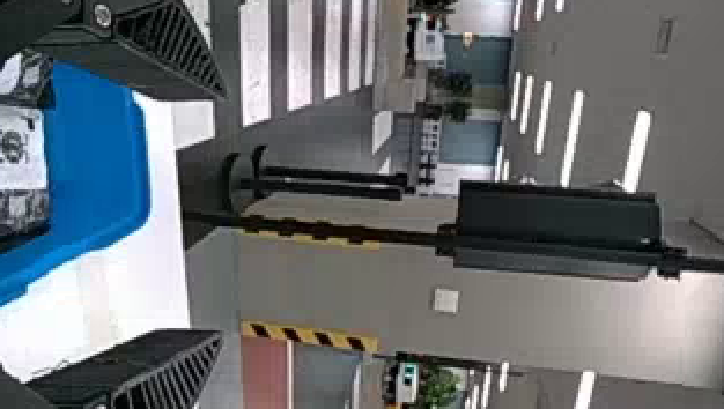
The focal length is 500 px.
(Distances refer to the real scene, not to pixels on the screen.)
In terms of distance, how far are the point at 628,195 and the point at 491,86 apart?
34.262 ft

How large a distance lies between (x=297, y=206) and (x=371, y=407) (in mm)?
6865

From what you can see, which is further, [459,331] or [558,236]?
[459,331]

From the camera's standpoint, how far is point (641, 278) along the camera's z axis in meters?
1.751

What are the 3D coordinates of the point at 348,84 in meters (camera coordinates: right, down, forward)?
(-0.132, -1.224, 5.147)

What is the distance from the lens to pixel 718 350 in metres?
2.416

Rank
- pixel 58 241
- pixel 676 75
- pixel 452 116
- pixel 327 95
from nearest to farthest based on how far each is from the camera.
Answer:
1. pixel 58 241
2. pixel 676 75
3. pixel 327 95
4. pixel 452 116

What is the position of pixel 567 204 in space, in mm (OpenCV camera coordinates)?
(737, 0, 1742)

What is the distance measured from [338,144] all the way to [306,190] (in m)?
2.427

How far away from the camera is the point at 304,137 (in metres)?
3.870

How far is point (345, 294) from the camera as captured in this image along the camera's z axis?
2.745 m

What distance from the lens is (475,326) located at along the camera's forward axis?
8.717 ft

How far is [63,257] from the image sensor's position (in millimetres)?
426

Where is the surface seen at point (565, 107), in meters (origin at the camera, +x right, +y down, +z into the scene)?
(2.827, -1.350, 6.783)

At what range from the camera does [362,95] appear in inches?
234.94

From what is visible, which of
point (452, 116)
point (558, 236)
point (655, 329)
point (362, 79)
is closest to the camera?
point (558, 236)

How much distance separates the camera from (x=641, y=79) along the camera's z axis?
13.863 ft

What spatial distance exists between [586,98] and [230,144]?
4.777 metres

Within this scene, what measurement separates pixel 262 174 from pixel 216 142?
539 mm

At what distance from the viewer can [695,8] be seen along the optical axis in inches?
133.94

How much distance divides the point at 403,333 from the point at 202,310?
106.0 centimetres

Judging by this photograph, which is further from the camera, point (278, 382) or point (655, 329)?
point (278, 382)

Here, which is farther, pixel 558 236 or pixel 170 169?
pixel 558 236
